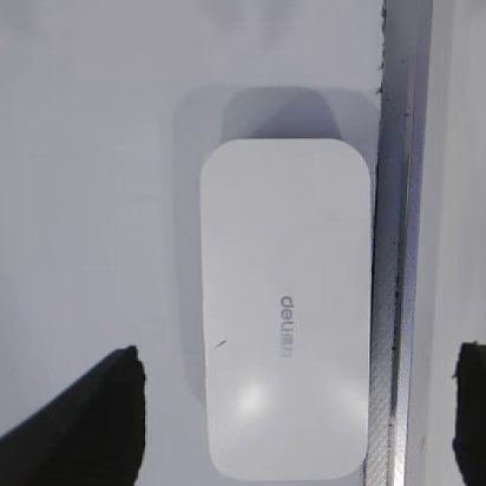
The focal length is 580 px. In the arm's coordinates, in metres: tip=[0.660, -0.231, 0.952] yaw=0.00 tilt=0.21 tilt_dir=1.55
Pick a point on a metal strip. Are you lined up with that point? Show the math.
Metal strip: pixel (405, 17)
Spot straight below the gripper: (292, 269)
Gap right in the image: about 0.044 m
Gap up in the image: about 0.094 m
Image right, in the arm's axes = (cos(yaw), sin(yaw)) = (cos(0.00), sin(0.00)) = (1.000, 0.000)
Image up, in the arm's axes = (-sin(yaw), cos(yaw)) = (0.000, 1.000)
Move = gap right * image right + gap up * image up = 0.044 * (1.000, 0.000) + 0.094 * (0.000, 1.000) = (0.044, 0.094) m
New position = tip + move = (0.660, -0.231) + (0.044, 0.094) = (0.704, -0.137) m
Length of the move = sqrt(0.044^2 + 0.094^2) = 0.104 m
Lined up (within 0.02 m)? 0.104 >= 0.02, so no
